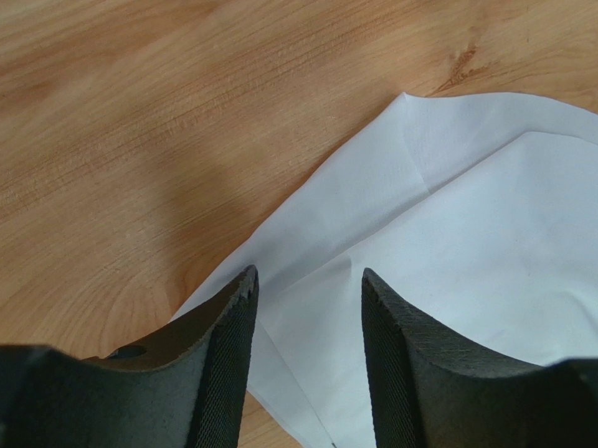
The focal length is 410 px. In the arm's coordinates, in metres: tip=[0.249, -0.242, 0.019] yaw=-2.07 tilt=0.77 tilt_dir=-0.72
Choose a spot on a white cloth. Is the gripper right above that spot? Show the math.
White cloth: pixel (527, 238)
Going straight down, the gripper lands at: (303, 271)
Error right in the image ≈ 0.103 m
Error up in the image ≈ 0.011 m
Image right, in the arm's axes = (cos(yaw), sin(yaw)) = (cos(-2.07), sin(-2.07)) = (-0.479, -0.878)
Image up, in the arm's axes = (-sin(yaw), cos(yaw)) = (0.878, -0.479)
Move = error right × image right + error up × image up = 0.103 × (-0.479, -0.878) + 0.011 × (0.878, -0.479) = (-0.040, -0.096) m
Target = tip + move = (0.249, -0.242) + (-0.040, -0.096) = (0.209, -0.338) m
Distance to move = √((-0.040)² + (-0.096)²) = 0.104 m
Lined up (within 0.02 m)? 0.104 ≥ 0.02, so no
